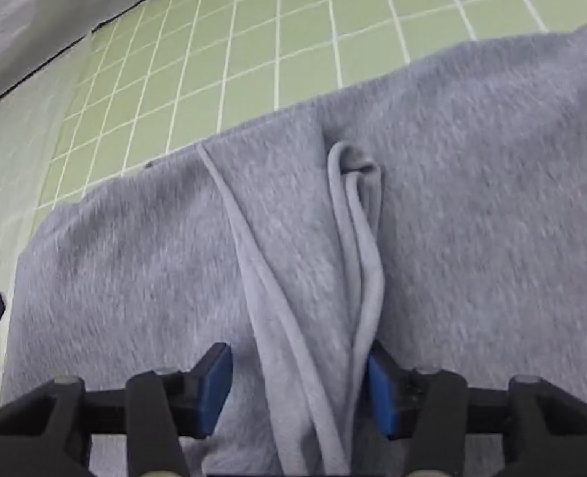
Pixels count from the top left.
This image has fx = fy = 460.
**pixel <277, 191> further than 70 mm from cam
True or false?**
true

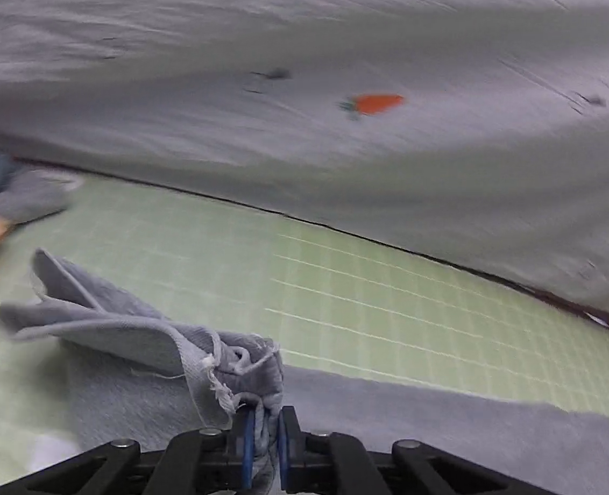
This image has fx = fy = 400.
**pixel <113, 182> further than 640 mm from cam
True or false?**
false

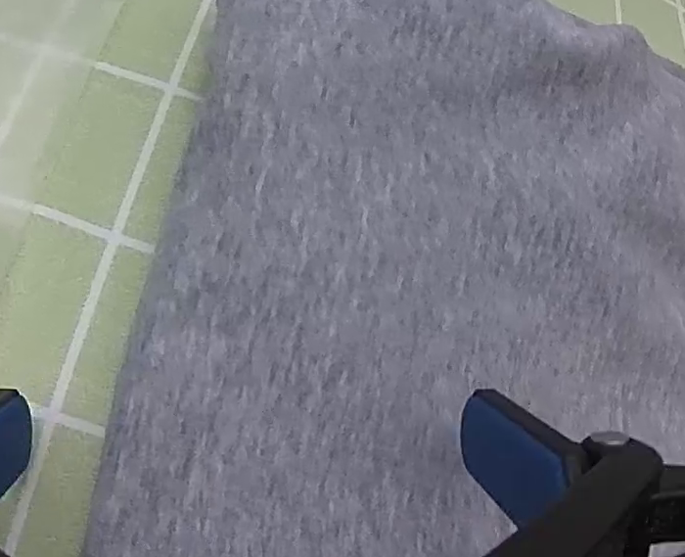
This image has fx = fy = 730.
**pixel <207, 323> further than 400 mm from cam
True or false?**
false

